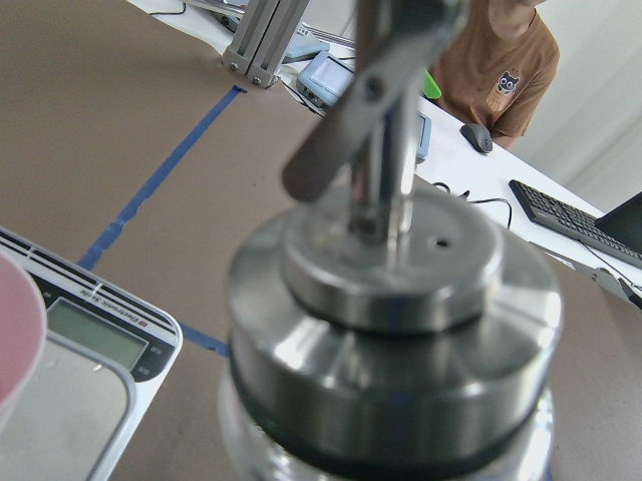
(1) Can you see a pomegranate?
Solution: no
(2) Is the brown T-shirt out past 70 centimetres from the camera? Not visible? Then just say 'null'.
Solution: yes
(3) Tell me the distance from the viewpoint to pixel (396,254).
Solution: I'd say 12.4 centimetres.
